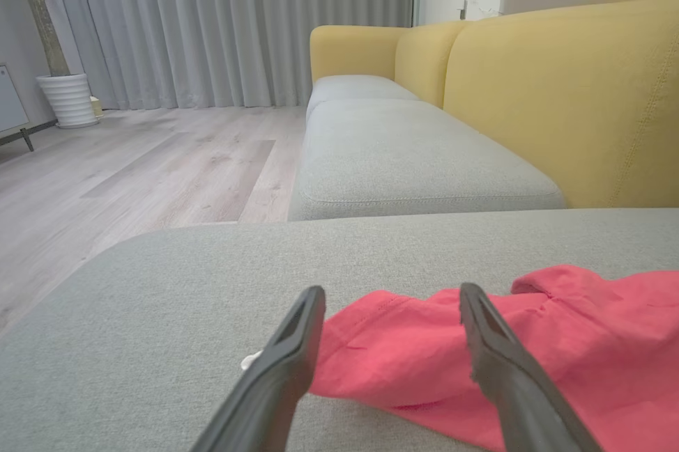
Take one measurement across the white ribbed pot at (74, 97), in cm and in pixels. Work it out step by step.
Actual size ≈ 28.9 cm
Edges: (50, 104), (90, 94)
Size in pixels = sqrt((90 - 50)^2 + (104 - 94)^2) = 41 px
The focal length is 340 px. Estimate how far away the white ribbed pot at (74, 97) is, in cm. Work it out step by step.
Distance from the camera = focal length * actual size / size in pixels = 340 * 28.9 / 41 = 239.7 cm
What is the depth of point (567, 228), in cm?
43.3
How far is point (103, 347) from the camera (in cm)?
26.1
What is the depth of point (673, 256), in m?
0.374
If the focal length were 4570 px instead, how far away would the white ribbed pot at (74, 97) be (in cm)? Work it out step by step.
Distance from the camera = focal length * actual size / size in pixels = 4570 * 28.9 / 41 = 3221.3 cm
